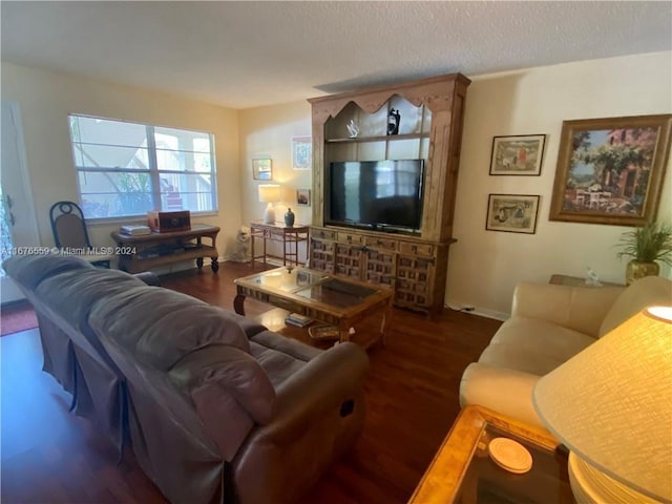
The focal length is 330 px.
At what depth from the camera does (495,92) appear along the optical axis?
3150mm

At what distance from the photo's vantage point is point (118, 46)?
2.70 metres

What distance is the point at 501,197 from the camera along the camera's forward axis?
324 cm

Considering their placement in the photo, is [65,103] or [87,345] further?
[65,103]

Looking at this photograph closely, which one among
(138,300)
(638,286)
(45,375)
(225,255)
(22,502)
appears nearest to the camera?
(138,300)

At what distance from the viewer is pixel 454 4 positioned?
195 cm

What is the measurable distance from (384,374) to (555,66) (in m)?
2.93

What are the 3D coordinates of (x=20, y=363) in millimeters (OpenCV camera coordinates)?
(-2263, 802, 2400)

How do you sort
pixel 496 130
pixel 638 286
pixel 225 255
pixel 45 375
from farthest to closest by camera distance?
pixel 225 255, pixel 496 130, pixel 45 375, pixel 638 286

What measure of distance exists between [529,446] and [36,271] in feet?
7.36

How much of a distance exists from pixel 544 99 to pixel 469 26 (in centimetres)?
119

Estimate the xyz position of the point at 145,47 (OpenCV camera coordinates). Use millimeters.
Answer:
(-1539, -1649, 2703)

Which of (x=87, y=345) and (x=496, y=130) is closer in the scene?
(x=87, y=345)

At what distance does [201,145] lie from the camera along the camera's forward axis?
4.98 m

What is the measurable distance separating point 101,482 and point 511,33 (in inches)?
137

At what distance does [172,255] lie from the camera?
14.1 feet

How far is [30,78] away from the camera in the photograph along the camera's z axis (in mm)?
3334

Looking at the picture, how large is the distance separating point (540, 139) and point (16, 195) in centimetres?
512

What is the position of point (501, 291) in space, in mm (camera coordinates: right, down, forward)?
(1674, 399, 3389)

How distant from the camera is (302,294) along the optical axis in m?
2.63

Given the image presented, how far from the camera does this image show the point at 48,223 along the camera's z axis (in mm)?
3617

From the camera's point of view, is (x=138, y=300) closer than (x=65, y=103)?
Yes

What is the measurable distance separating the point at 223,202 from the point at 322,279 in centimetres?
304
